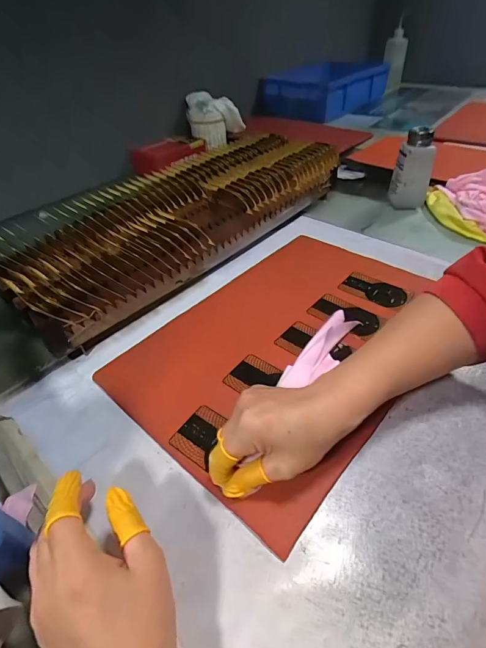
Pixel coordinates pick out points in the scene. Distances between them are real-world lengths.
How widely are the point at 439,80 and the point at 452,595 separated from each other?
1.68 m

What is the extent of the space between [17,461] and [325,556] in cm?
27.4

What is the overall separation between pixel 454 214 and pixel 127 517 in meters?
0.65

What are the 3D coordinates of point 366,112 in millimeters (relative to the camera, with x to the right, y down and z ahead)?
(380, -653, 1073)

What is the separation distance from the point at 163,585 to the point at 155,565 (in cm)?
1.1

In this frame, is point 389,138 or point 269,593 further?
point 389,138

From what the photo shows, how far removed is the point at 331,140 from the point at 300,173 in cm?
52.4

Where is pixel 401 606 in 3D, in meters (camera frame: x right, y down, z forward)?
(0.103, 0.183, 0.223)

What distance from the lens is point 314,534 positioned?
256mm

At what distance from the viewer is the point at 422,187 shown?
61.9 cm

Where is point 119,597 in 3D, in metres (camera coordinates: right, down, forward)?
(-0.066, 0.145, 0.184)

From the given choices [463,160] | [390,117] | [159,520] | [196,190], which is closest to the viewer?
[159,520]

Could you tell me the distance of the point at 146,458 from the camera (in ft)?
1.02

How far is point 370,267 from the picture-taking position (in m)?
0.49

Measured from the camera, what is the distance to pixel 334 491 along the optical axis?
0.916ft

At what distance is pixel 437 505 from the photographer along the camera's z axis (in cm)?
26.7

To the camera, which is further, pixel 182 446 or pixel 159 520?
pixel 182 446

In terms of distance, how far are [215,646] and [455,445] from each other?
24.0cm

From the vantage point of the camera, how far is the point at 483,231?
0.55 metres

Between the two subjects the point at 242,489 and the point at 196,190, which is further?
the point at 196,190

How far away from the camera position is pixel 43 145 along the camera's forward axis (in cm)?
107.3

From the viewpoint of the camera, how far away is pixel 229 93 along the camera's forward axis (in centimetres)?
146.1

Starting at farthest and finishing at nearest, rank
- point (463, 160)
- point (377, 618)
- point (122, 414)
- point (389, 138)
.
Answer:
point (389, 138) → point (463, 160) → point (122, 414) → point (377, 618)
